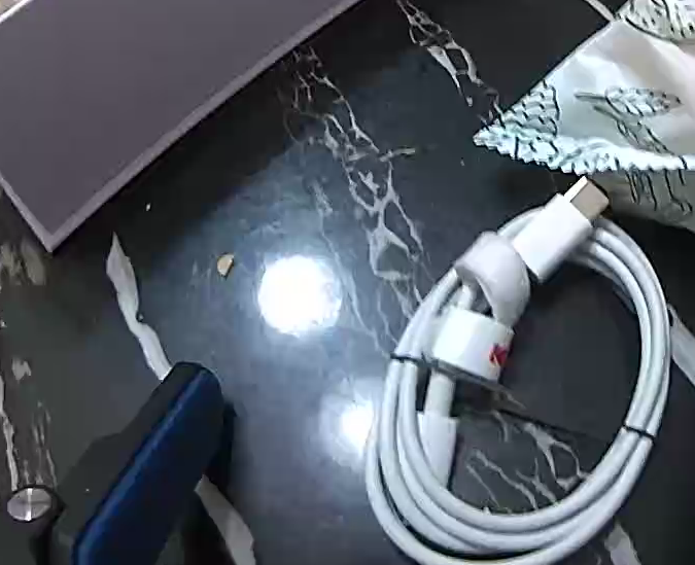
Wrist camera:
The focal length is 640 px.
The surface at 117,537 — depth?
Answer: 3.1 in
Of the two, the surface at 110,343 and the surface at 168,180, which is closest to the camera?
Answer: the surface at 110,343
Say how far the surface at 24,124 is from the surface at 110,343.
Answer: 2.0 in
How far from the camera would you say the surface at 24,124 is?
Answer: 4.9 in
